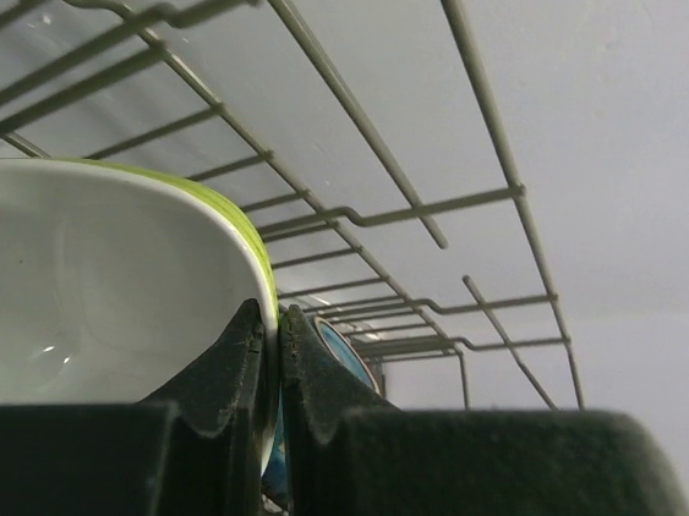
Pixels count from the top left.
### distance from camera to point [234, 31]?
0.220m

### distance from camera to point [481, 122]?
0.307m

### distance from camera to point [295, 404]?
0.080m

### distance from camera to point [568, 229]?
0.472m

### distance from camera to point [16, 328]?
0.162m

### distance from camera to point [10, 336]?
0.162m

